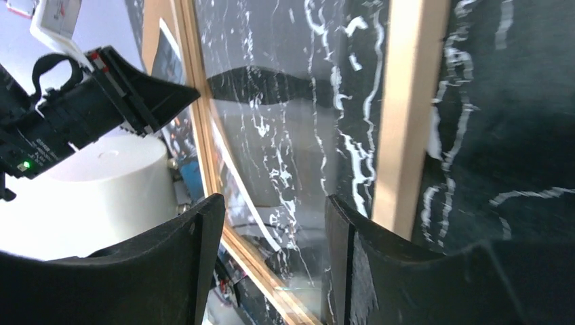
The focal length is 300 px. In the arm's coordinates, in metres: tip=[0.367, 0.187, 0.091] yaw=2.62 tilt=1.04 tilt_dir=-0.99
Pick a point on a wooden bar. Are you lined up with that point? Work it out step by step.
Wooden bar: at (418, 16)
Spot straight below the gripper: (375, 162)
Gap right in the image ≈ 0.023 m
Gap up in the image ≈ 0.084 m
Image right, in the arm's axes = (cos(yaw), sin(yaw)) = (cos(2.62), sin(2.62)) = (-0.867, 0.498)
Image up, in the arm's axes = (-sin(yaw), cos(yaw)) = (-0.498, -0.867)
Move = gap right × image right + gap up × image up = 0.023 × (-0.867, 0.498) + 0.084 × (-0.498, -0.867) = (-0.062, -0.061) m
New position = tip + move = (0.367, 0.187) + (-0.062, -0.061) = (0.305, 0.126) m
Length of the move = √((-0.062)² + (-0.061)²) = 0.087 m
Lined up (within 0.02 m)? 0.087 ≥ 0.02, so no
